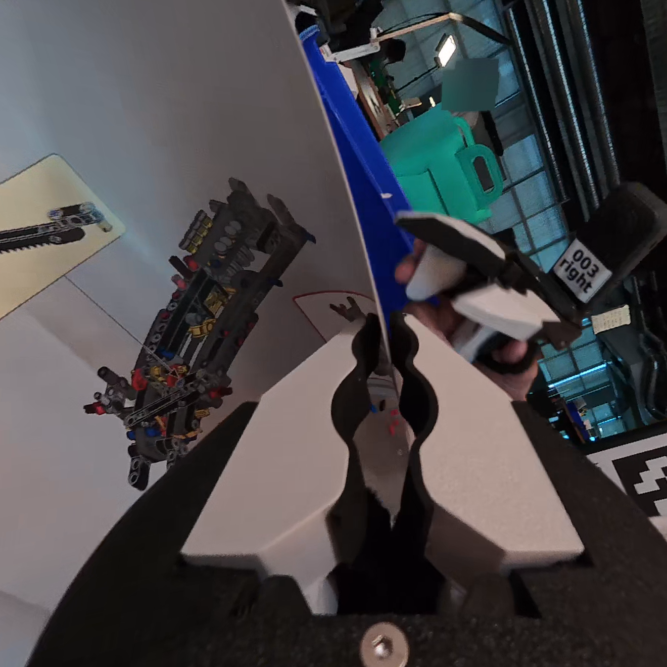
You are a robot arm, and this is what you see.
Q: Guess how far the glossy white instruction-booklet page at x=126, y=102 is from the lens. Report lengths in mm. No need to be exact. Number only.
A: 165
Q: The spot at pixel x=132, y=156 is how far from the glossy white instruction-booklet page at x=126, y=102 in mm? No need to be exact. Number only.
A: 19
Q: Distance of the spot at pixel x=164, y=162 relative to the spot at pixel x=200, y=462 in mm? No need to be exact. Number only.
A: 131
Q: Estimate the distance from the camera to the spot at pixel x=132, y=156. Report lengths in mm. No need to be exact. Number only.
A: 177
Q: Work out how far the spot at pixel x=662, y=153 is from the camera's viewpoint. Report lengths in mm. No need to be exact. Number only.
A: 4303
